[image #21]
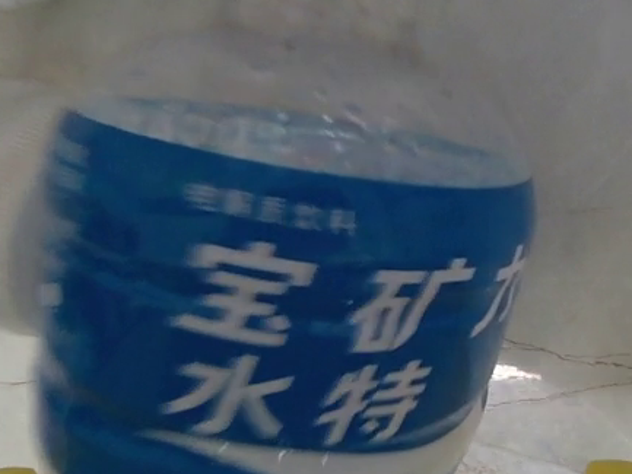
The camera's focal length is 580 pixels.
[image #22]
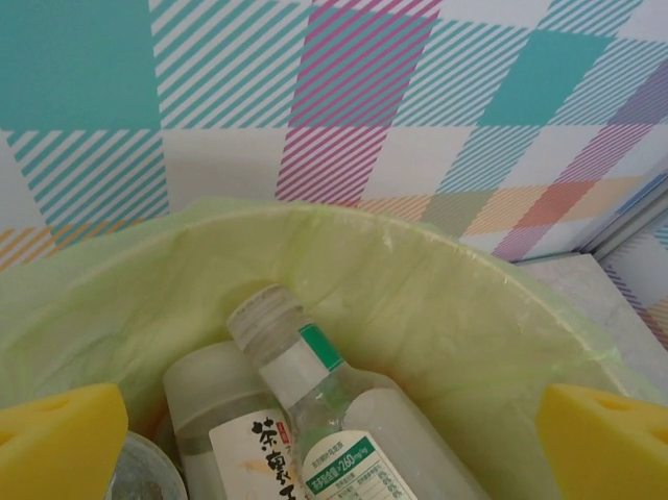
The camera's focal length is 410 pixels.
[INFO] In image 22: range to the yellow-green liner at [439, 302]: 22.6 centimeters
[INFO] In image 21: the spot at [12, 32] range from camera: 11.9 centimeters
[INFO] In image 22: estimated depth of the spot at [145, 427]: 24.4 centimeters
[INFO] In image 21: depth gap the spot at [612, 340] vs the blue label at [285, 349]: 4.7 centimeters
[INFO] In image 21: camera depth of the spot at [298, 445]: 6.2 centimeters
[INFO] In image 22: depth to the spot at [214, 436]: 20.1 centimeters
